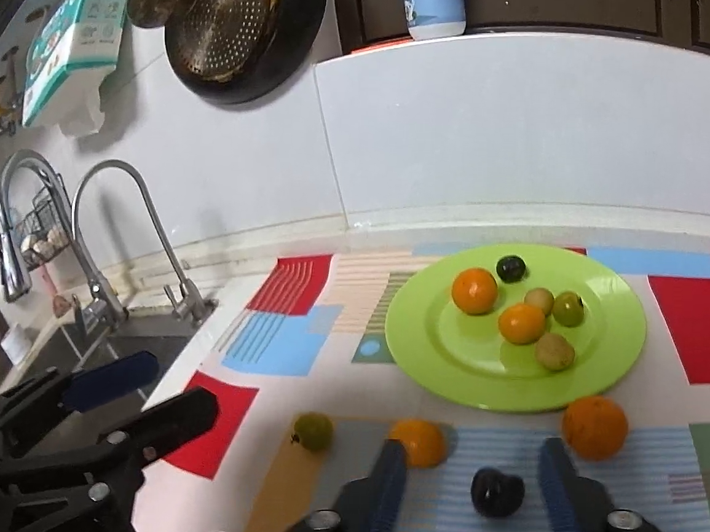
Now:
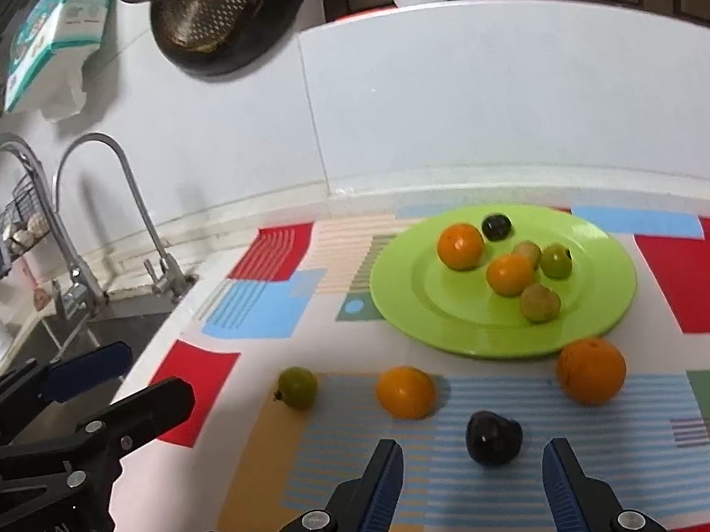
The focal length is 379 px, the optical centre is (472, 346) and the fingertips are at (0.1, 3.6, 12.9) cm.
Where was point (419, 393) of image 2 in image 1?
[429, 445]
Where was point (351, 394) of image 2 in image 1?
[365, 439]
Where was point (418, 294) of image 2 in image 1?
[431, 340]
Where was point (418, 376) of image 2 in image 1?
[428, 428]
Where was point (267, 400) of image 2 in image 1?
[284, 441]
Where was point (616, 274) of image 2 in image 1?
[627, 323]
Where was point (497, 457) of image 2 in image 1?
[500, 511]
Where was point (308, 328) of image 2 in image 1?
[325, 368]
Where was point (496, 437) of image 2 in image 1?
[499, 493]
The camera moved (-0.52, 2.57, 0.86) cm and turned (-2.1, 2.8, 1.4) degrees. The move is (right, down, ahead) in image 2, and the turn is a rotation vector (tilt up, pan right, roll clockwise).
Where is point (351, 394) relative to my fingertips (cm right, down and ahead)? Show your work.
Match in image 1: (365, 439)
Lens distortion: too large to triangulate
Depth by eye: about 24.2 cm
Right of the camera: about -8.0 cm
Down from the camera: about 3.2 cm
From the fingertips = (right, down, depth) - fingertips = (-8.0, 3.2, 24.2) - (0.1, 3.6, 12.9) = (-8.1, -0.4, 11.3) cm
Would closing now pinch that exact spot? no
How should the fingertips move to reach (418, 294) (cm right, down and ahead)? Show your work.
Match in image 1: (431, 340)
Lens distortion: small
Corrected for the turn = (431, 340) rotated by (2.1, -2.8, -1.4) degrees = (412, 327)
Disparity in y = 327 - 294 = 33 px
Pixels from centre = 327 - 346 = -19 px
Depth = (focal length * move down - pixels from centre * move ahead) / disparity = (379 * 2.57 - (-19) * 0.86) / 33 = (974.03 - (-16.34)) / 33 = 990.37 / 33 = 30.0 cm
Right of the camera = (x - centre x) * depth / focal length = (418 - 472) * 30.0 / 379 = -4.3 cm
Down from the camera = (y - centre y) * depth / focal length = (294 - 346) * 30.0 / 379 = -4.1 cm
From the fingertips = (right, down, depth) - fingertips = (-4.3, -4.1, 30.0) - (0.1, 3.6, 12.9) = (-4.4, -7.7, 17.1) cm
Would closing now pinch that exact spot? no
